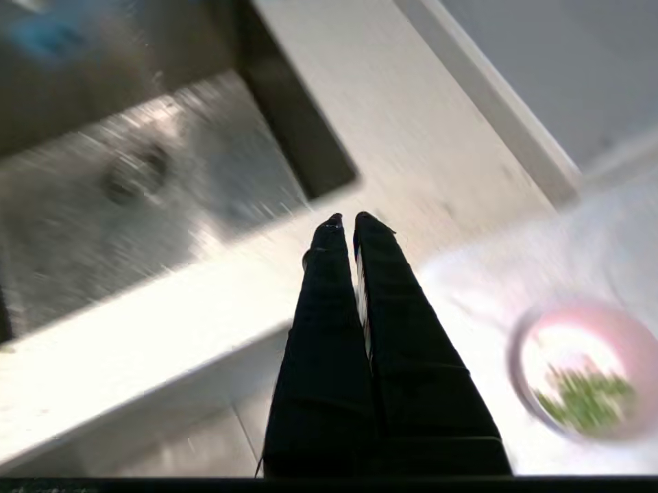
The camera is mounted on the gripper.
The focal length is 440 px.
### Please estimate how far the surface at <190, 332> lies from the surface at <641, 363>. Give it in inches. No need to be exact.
15 in

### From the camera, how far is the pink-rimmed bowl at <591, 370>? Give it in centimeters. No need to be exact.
35 cm

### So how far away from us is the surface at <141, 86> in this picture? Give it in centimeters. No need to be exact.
71 cm

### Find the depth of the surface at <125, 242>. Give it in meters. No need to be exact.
0.65 m

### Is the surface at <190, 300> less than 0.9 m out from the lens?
yes

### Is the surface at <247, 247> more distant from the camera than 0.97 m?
no

